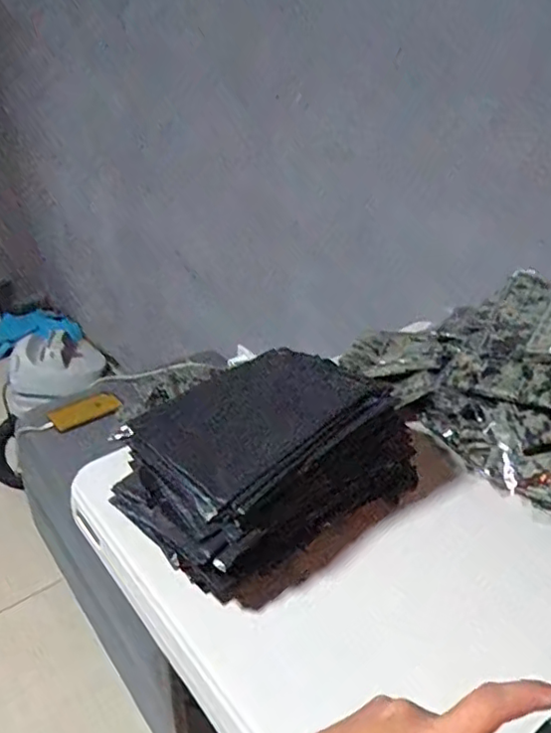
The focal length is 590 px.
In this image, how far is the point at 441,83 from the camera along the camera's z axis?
809mm

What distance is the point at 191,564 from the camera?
463mm

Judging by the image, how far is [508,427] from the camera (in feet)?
1.957

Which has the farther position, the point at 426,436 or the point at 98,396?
the point at 98,396

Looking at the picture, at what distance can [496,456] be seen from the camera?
0.599m

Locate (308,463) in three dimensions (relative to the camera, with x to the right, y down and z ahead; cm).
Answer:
(2.8, 8.1, 49.0)

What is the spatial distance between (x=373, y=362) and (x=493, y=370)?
18.5cm

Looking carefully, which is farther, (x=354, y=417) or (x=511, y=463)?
(x=511, y=463)

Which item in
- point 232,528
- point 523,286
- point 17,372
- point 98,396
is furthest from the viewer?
point 17,372

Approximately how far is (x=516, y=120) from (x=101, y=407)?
38.52 inches

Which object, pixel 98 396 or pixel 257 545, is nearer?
pixel 257 545

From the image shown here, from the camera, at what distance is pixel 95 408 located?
1305 mm

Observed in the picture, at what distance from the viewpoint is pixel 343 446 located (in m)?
0.519

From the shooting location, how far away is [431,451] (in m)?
0.695

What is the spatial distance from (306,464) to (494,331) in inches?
11.16

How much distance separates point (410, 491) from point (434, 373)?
0.154 m

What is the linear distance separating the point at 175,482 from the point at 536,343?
1.260 ft

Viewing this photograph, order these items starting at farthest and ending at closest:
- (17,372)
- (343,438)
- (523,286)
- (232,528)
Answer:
1. (17,372)
2. (523,286)
3. (343,438)
4. (232,528)

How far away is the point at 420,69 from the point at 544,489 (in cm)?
57.0

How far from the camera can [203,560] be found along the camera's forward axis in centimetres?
45.9

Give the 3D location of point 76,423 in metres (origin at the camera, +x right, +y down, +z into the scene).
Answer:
(-0.444, 0.127, 1.308)

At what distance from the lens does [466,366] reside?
64.4 centimetres

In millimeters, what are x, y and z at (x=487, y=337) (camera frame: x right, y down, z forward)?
(231, -32, 640)
